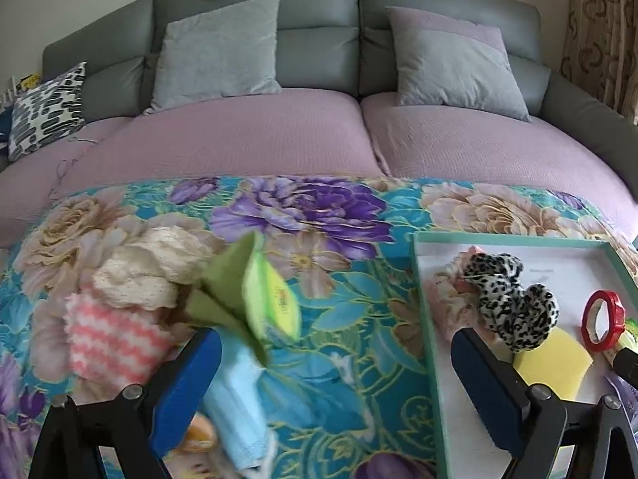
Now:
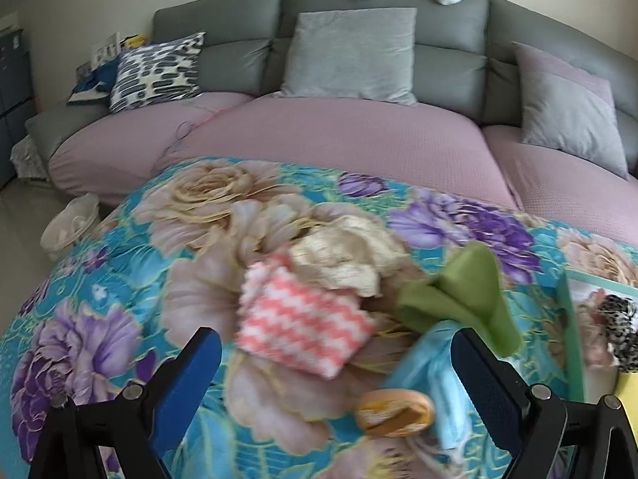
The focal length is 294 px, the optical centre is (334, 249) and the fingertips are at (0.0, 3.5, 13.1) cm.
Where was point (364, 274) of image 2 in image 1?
[143, 288]
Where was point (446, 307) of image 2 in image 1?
[208, 312]
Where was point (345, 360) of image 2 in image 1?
[142, 375]
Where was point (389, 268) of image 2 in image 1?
[183, 275]
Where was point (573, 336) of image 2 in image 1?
[424, 315]
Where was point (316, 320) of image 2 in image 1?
[115, 340]
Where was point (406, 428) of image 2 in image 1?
[193, 445]
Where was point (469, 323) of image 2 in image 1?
[230, 327]
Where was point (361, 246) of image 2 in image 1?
[149, 259]
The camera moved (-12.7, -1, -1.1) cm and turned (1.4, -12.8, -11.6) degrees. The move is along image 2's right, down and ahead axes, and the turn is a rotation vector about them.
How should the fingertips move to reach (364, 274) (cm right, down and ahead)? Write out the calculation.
Match in image 1: (143, 288)
Lens distortion: too large to triangulate
Depth by eye ≈ 22.9 cm
Right of the camera = (x - centre x) * depth / focal length = (364 - 334) * 22.9 / 294 = 2.3 cm
Down from the camera = (y - centre y) * depth / focal length = (274 - 249) * 22.9 / 294 = 1.9 cm
Offset = (right, down, depth) - fingertips = (2.3, 1.9, 22.9) - (0.0, 3.5, 13.1) = (2.3, -1.6, 9.8) cm
Would the fingertips close on that exact spot? no
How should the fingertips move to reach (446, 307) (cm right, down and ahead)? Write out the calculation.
Match in image 1: (208, 312)
Lens distortion: too large to triangulate
Depth by eye ≈ 19.7 cm
Right of the camera ≈ 8.1 cm
Down from the camera ≈ 4.2 cm
Offset = (right, down, depth) - fingertips = (8.1, 4.2, 19.7) - (0.0, 3.5, 13.1) = (8.1, 0.7, 6.6) cm
Would the fingertips close on that exact spot? no
